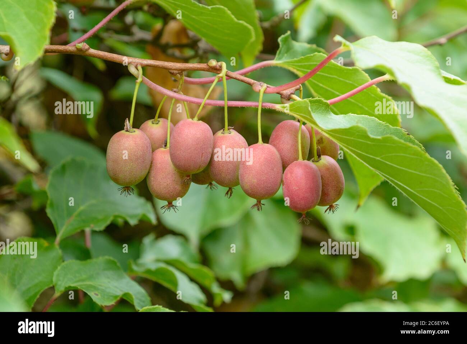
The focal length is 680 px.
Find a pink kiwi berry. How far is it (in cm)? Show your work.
Location: (228, 158)
Opposite edges: (225, 196), (231, 129)
Apparent size = √((231 − 225)² + (196 − 129)²) = 67 px
Real size ≈ 2.9 cm
Distance from the camera = focal length × real size / apparent size = 680 × 2.9 / 67 = 29.4 cm
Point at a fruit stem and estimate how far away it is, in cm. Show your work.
Location: (225, 96)
Opposite edges: (223, 62), (226, 132)
Apparent size = √((226 − 223)² + (132 − 62)²) = 70 px
Real size ≈ 3.0 cm
Distance from the camera = focal length × real size / apparent size = 680 × 3.0 / 70 = 29.1 cm
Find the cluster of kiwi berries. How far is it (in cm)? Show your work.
Location: (207, 171)
Opposite edges: (108, 154), (342, 172)
Apparent size = √((342 − 108)² + (172 − 154)²) = 235 px
Real size ≈ 9.9 cm
Distance from the camera = focal length × real size / apparent size = 680 × 9.9 / 235 = 28.6 cm
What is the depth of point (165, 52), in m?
0.45
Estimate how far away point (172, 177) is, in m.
0.29
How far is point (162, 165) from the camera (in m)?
0.29
